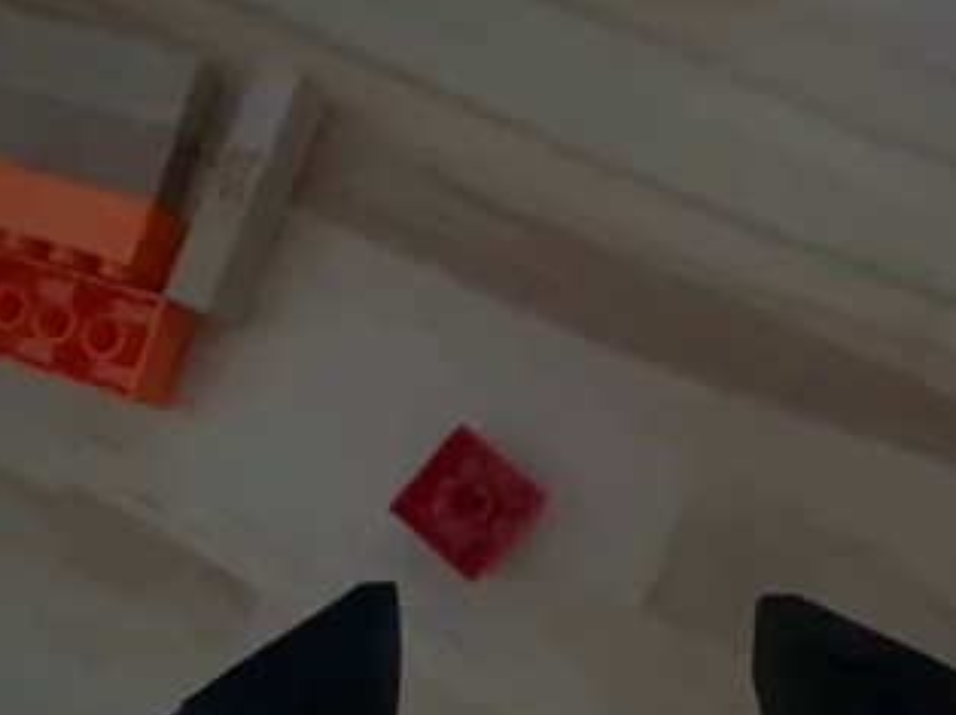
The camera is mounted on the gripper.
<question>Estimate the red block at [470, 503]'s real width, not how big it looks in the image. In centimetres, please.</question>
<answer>3.3</answer>
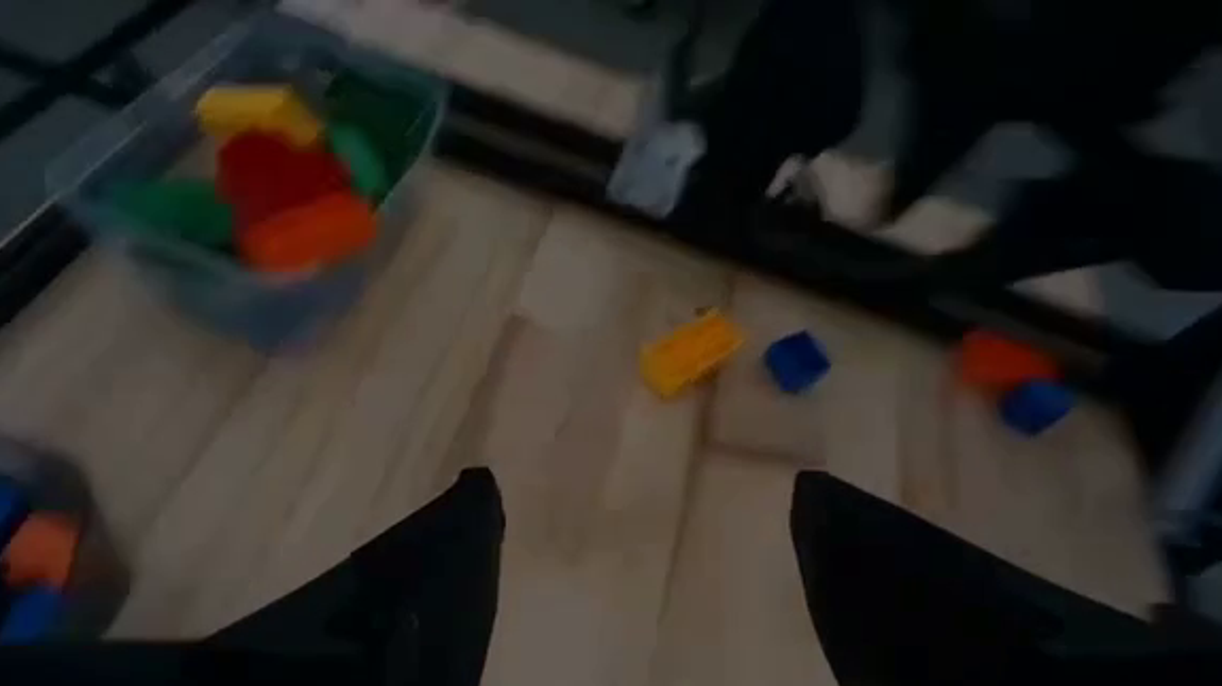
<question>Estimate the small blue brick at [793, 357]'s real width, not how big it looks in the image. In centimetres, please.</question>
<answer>3.9</answer>
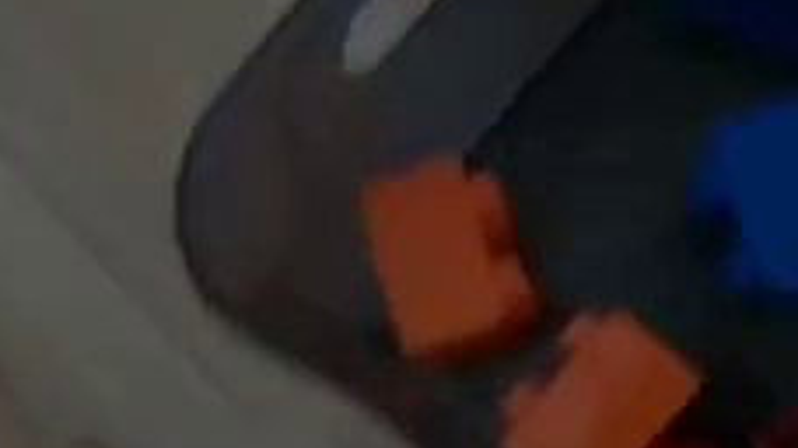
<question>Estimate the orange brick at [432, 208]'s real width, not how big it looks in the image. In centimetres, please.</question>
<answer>2.5</answer>
